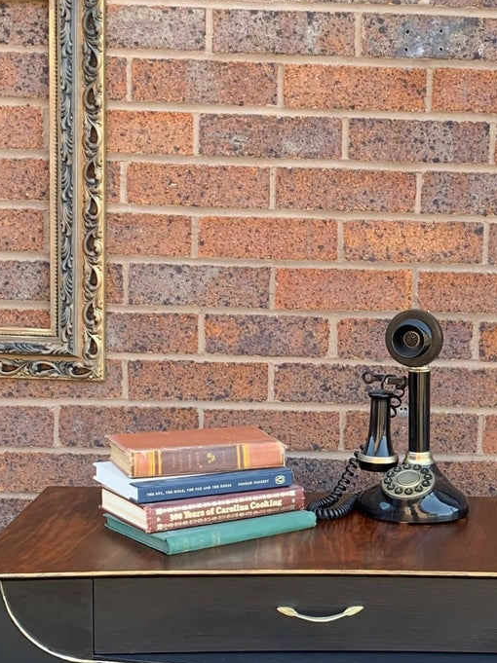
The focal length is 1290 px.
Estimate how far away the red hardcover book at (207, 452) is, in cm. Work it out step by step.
Edge pixels: (109, 457), (285, 447)
Physical span across the view ≈ 29.7 cm
Span in the image = sqrt((285 - 109)^2 + (457 - 447)^2) = 176 px
Distance = focal length * physical span / span in the image = 1290 * 29.7 / 176 = 217.7 cm
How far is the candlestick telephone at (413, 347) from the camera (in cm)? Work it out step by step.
Edge pixels: (400, 312), (398, 524)
Physical span across the view ≈ 37.7 cm
Span in the image = sqrt((400 - 398)^2 + (524 - 312)^2) = 212 px
Distance = focal length * physical span / span in the image = 1290 * 37.7 / 212 = 229.4 cm
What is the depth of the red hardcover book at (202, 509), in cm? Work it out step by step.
Edge pixels: (101, 506), (303, 502)
Physical span across the view ≈ 34.1 cm
Span in the image = sqrt((303 - 101)^2 + (506 - 502)^2) = 202 px
Distance = focal length * physical span / span in the image = 1290 * 34.1 / 202 = 217.8 cm
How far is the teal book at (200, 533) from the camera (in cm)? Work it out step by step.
Edge pixels: (104, 526), (316, 521)
Physical span across the view ≈ 35.4 cm
Span in the image = sqrt((316 - 104)^2 + (526 - 521)^2) = 212 px
Distance = focal length * physical span / span in the image = 1290 * 35.4 / 212 = 215.4 cm
